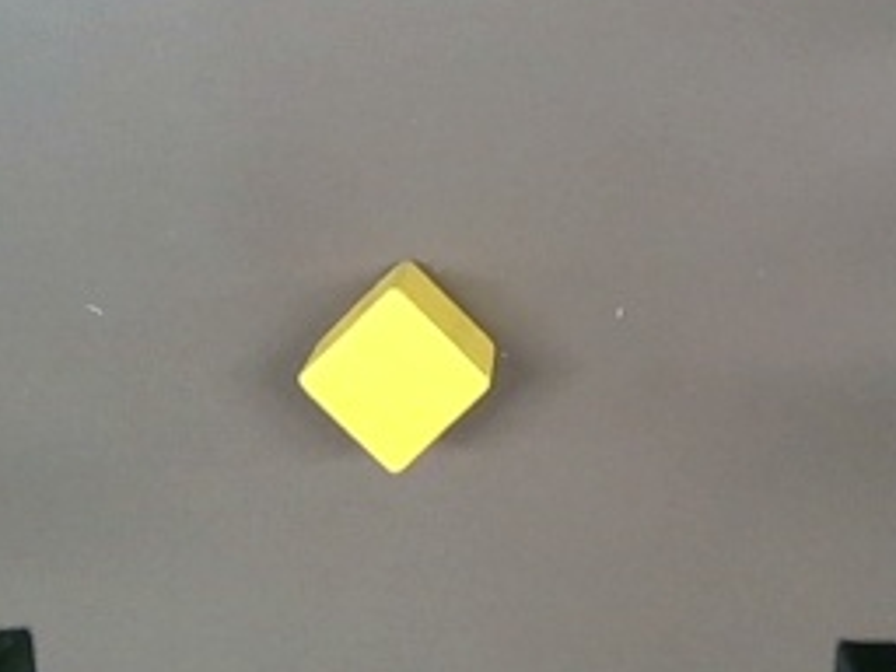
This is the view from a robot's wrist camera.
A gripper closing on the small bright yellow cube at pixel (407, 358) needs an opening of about 6cm.
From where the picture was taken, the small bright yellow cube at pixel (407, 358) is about 46cm away.
